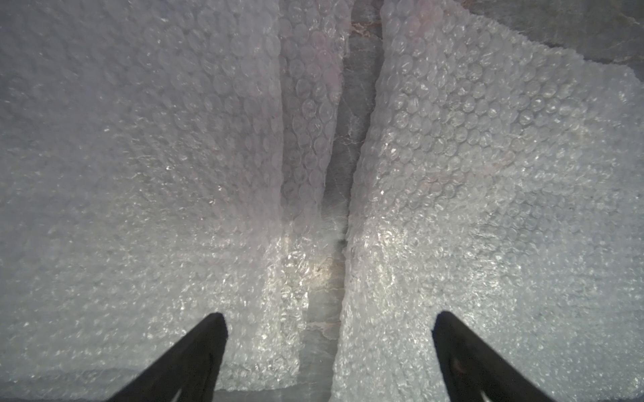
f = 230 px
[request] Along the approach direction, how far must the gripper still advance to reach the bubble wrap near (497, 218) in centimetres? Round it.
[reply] 9
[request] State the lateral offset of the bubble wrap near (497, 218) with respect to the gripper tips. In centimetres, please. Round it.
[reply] right 14
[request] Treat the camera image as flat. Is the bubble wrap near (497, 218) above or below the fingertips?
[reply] above
